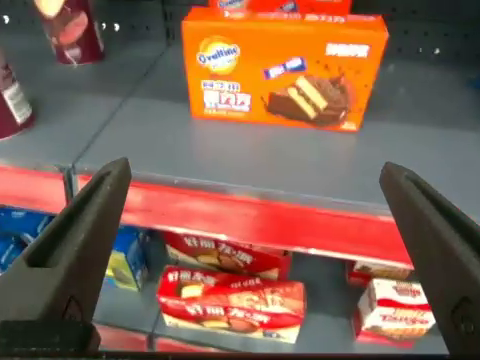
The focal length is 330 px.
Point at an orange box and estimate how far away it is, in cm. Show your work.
Location: (281, 66)
Edges: (186, 65), (376, 74)
Size in pixels = √((376 - 186)² + (74 - 65)²) = 190 px
Actual size ≈ 17.7 cm
Depth = focal length × actual size / size in pixels = 330 × 17.7 / 190 = 30.7 cm
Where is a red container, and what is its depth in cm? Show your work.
Location: (72, 31)
Edges: (48, 37), (93, 20)
Size in pixels = √((93 - 48)² + (37 - 20)²) = 48 px
Actual size ≈ 6.1 cm
Depth = focal length × actual size / size in pixels = 330 × 6.1 / 48 = 41.9 cm
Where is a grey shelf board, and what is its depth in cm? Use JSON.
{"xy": [446, 129], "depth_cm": 34.8}
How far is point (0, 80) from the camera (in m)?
0.301
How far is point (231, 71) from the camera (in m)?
0.313
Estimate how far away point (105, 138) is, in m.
0.331
